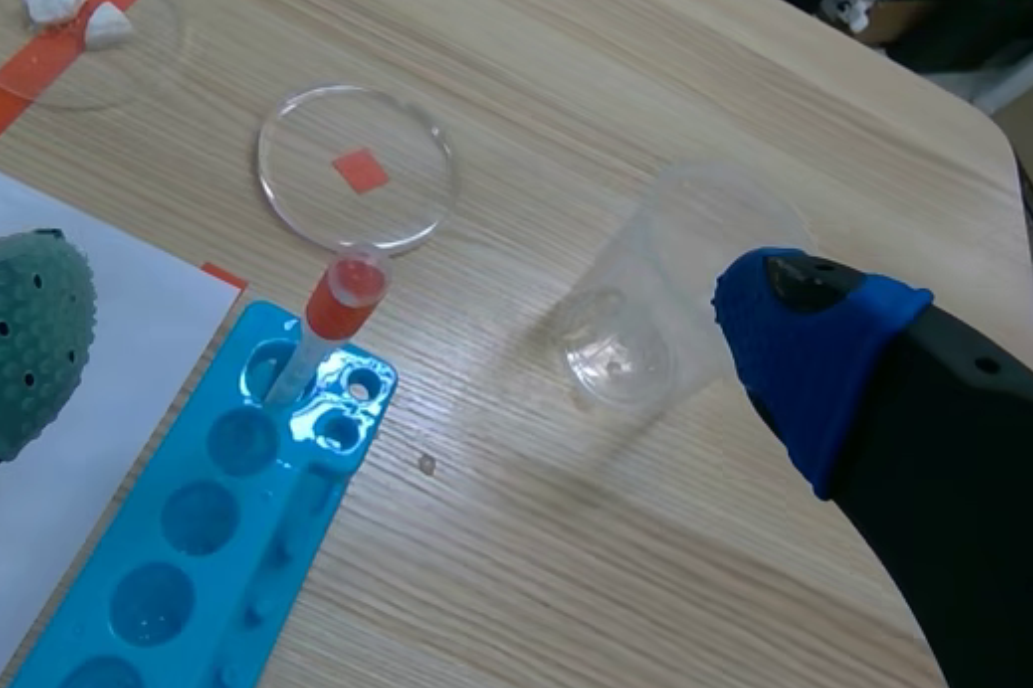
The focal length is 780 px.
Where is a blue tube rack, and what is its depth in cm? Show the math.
Location: (211, 553)
Endpoints: (119, 506), (290, 612)
Size in the image = √((290 − 119)² + (612 − 506)²) = 201 px
Actual size ≈ 5.4 cm
Depth = focal length × actual size / size in the image = 780 × 5.4 / 201 = 21.0 cm
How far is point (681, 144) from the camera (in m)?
0.41
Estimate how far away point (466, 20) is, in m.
0.41
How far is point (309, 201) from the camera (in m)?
0.32
